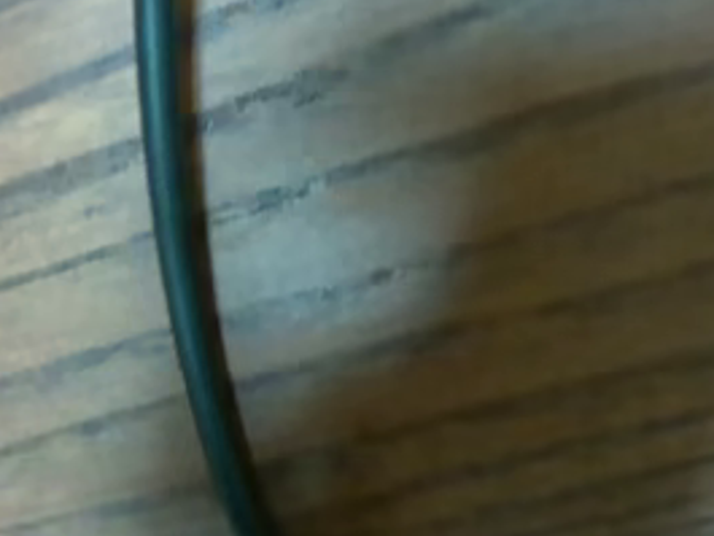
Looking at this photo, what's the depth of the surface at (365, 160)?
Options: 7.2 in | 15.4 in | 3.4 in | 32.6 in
3.4 in
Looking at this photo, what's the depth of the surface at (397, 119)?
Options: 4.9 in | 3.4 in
3.4 in
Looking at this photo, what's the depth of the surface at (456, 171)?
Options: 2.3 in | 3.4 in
3.4 in
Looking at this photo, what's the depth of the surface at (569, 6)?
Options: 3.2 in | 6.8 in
3.2 in
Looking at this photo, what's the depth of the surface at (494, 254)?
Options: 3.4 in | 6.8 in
3.4 in
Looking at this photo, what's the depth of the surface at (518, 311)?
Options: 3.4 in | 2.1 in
3.4 in
